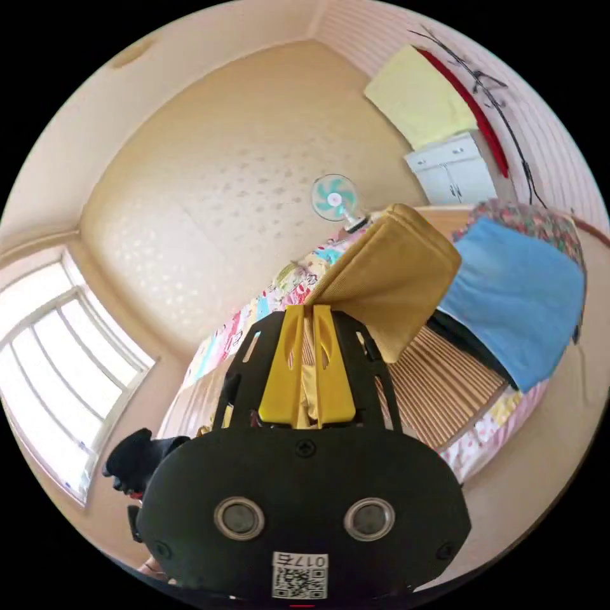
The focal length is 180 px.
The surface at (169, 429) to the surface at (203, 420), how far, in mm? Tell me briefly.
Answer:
distance from the surface at (169, 429) to the surface at (203, 420) is roughly 472 mm
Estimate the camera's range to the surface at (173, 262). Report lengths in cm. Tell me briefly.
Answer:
The z-distance from the camera to the surface at (173, 262) is 143.3 cm.
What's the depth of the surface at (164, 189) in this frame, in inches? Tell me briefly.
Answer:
From where the picture was taken, the surface at (164, 189) is about 44.7 in away.
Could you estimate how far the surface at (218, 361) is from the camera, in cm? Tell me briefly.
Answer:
The surface at (218, 361) has a depth from the camera of 111.0 cm.
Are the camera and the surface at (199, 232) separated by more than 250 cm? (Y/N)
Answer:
N
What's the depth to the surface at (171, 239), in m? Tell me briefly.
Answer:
Looking through the camera, the surface at (171, 239) is about 1.344 m away.
